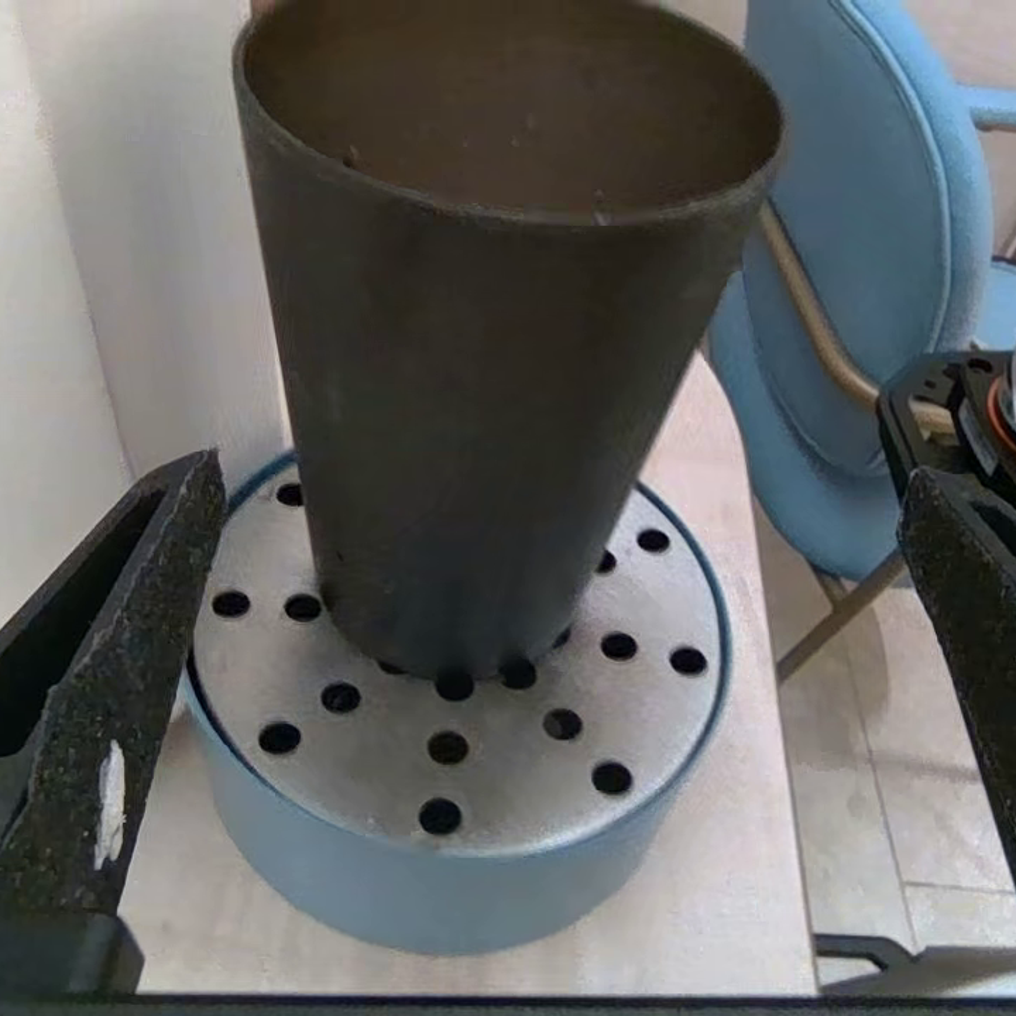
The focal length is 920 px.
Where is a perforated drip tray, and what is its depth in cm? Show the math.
Pixel: (443, 802)
Edge pixels: (194, 696), (707, 733)
Apparent size = sqrt((707 - 194)^2 + (733 - 696)^2) = 514 px
Actual size: about 10.4 cm
Distance from the camera = focal length * actual size / apparent size = 920 * 10.4 / 514 = 18.6 cm
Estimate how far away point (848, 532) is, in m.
0.83
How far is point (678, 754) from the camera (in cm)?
18.6
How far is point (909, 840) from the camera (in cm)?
108.9
